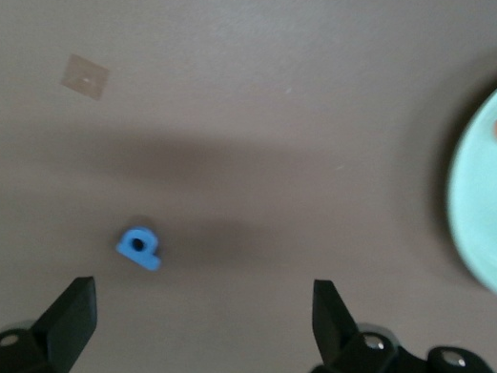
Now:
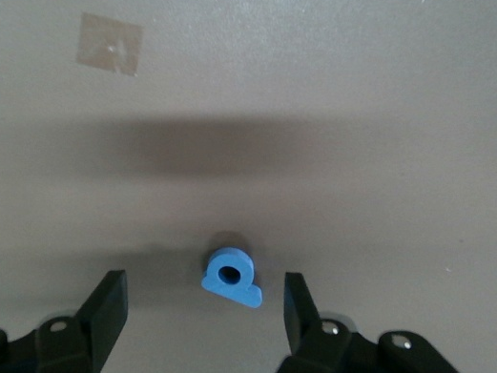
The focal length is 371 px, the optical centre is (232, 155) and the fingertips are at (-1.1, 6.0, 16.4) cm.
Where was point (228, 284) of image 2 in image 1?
[136, 251]
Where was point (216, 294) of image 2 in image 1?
[125, 256]
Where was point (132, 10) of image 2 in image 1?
[105, 58]
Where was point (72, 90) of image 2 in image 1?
[54, 101]
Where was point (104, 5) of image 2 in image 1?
[87, 51]
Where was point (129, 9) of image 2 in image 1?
[103, 57]
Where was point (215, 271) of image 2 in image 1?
[127, 240]
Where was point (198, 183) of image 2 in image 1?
[129, 179]
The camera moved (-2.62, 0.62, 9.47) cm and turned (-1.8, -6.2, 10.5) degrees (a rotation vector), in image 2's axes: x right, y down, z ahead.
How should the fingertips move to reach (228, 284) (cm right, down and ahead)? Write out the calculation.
In image 1: (136, 251)
Lens distortion: small
Without the rotation = (136, 251) rotated by (1.8, 6.2, -10.5) degrees = (196, 249)
Parallax in y = 249 − 284 = -35 px
Pixels from centre = 249 − 155 = 94 px
Depth = (focal length × move down − pixels from centre × move ahead) ÷ parallax = (371 × 0.62 − 94 × 9.47) ÷ (-35) = (230.02 − 890.18) ÷ (-35) = -660.16 ÷ (-35) = 18.9 cm
Right of the camera = (x − centre x) × depth ÷ focal length = (228 − 232) × 18.9 ÷ 371 = -0.2 cm
Down from the camera = (y − centre y) × depth ÷ focal length = (284 − 155) × 18.9 ÷ 371 = 6.6 cm
From the fingertips = (right, down, depth) − fingertips = (-0.2, 6.6, 18.9) − (-1.1, 6.0, 16.4) = (0.9, 0.6, 2.5) cm
Would closing now pinch that exact spot? no
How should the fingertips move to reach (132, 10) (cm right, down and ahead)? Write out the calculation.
In image 1: (105, 58)
Lens distortion: small
Without the rotation = (105, 58) rotated by (1.8, 6.2, -10.5) degrees = (131, 70)
Parallax in y = 70 − 10 = 60 px
Pixels from centre = 70 − 155 = -85 px
Depth = (focal length × move down − pixels from centre × move ahead) ÷ parallax = (371 × 0.62 − (-85) × 9.47) ÷ 60 = (230.02 − (-804.95)) ÷ 60 = 1034.97 ÷ 60 = 17.2 cm
Right of the camera = (x − centre x) × depth ÷ focal length = (132 − 232) × 17.2 ÷ 371 = -4.6 cm
Down from the camera = (y − centre y) × depth ÷ focal length = (10 − 155) × 17.2 ÷ 371 = -6.7 cm
From the fingertips = (right, down, depth) − fingertips = (-4.6, -6.7, 17.2) − (-1.1, 6.0, 16.4) = (-3.5, -12.7, 0.8) cm
Would closing now pinch that exact spot? no
